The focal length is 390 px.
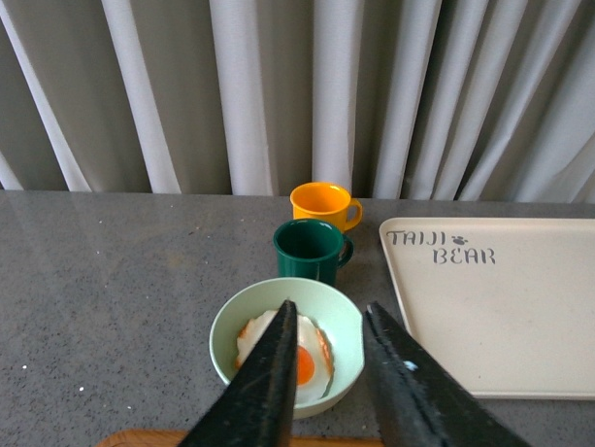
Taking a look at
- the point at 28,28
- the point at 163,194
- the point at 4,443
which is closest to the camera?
the point at 4,443

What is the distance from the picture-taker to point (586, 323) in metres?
0.403

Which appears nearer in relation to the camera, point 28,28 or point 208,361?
point 208,361

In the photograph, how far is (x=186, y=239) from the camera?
1.715ft

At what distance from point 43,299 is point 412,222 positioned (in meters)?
0.474

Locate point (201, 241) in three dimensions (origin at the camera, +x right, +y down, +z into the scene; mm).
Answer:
(-129, 24, 518)

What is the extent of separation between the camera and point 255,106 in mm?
519

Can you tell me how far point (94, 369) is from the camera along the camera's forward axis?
13.73 inches

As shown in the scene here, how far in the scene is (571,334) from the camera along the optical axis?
0.389m

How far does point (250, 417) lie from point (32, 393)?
0.368 metres

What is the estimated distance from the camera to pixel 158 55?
493mm

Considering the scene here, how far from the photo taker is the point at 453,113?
529mm

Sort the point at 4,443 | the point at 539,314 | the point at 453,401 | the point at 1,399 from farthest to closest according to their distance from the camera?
1. the point at 539,314
2. the point at 1,399
3. the point at 4,443
4. the point at 453,401

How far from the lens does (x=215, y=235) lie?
1.738 feet

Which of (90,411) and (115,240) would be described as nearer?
(90,411)

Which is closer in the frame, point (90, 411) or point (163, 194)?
point (90, 411)

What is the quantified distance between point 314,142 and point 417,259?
22.9 centimetres

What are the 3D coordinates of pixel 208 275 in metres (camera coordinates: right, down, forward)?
(-0.107, 0.062, 0.461)

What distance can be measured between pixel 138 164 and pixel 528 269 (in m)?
0.591

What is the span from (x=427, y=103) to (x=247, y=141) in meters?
0.255

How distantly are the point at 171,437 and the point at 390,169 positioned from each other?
0.457m

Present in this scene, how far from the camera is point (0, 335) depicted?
0.380 meters

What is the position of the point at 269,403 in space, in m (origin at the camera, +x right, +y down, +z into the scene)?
(-0.005, 0.030, 0.064)
